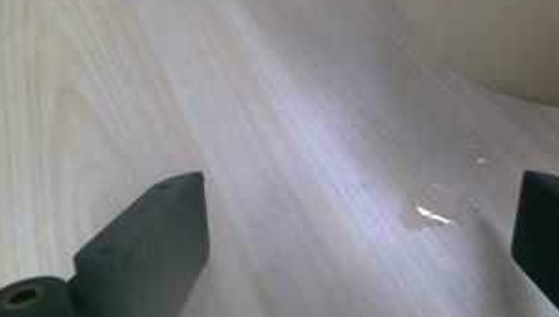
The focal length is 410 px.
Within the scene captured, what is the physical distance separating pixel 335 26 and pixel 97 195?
0.341ft

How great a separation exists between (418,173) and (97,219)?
10.2 centimetres

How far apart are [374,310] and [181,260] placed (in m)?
0.05

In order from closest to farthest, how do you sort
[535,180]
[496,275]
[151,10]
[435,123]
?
[535,180] → [496,275] → [435,123] → [151,10]

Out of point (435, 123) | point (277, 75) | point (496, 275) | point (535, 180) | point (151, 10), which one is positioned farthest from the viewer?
point (151, 10)

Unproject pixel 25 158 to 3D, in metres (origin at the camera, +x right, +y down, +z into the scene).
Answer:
(-0.089, 0.000, 0.152)

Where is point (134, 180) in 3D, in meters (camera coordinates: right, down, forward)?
(-0.047, 0.007, 0.139)

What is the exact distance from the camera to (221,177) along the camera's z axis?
13.3 cm

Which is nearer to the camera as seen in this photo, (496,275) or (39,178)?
(496,275)

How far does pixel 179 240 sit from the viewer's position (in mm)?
84

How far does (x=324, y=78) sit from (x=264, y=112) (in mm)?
25

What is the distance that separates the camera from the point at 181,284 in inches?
3.33

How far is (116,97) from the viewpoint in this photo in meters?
0.16

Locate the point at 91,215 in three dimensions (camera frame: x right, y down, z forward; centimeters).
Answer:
(-5.9, 1.9, 13.6)

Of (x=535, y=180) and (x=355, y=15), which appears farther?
(x=355, y=15)

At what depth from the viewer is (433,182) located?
0.12 meters

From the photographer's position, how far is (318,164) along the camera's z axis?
129mm

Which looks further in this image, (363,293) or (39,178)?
(39,178)

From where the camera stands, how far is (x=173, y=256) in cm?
8.2

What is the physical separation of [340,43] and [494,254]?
91mm

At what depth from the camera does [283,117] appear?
0.14 m

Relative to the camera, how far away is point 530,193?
8.0 centimetres

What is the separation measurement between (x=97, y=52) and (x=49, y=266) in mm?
86
